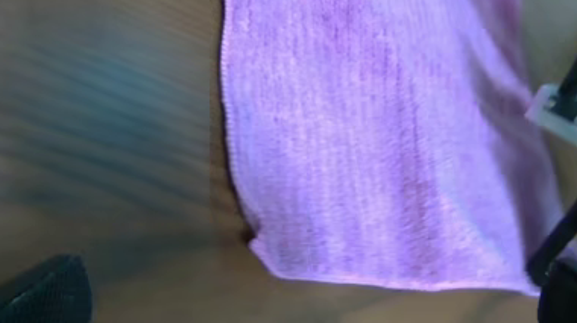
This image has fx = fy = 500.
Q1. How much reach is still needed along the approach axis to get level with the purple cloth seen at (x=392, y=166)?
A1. about 16.9 cm

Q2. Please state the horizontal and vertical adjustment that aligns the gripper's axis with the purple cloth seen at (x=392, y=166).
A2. 4.7 cm right, then 8.3 cm down

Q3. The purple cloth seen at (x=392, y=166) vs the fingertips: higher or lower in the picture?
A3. higher

